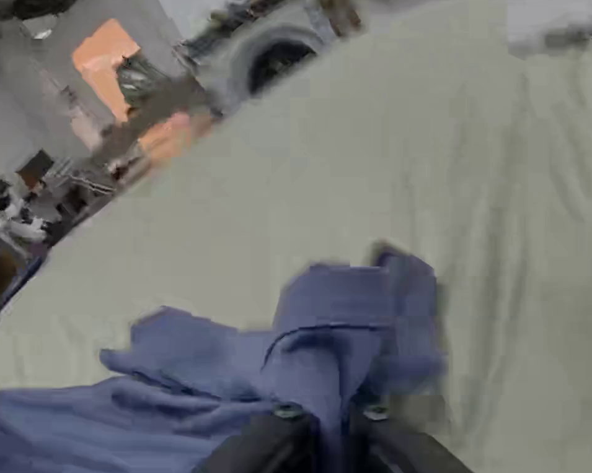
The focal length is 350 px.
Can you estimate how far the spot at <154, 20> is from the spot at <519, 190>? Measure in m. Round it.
6.72m
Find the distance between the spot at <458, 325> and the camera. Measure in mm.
214mm
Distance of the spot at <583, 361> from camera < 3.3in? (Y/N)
N
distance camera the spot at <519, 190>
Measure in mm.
250mm
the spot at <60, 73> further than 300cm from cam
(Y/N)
Y
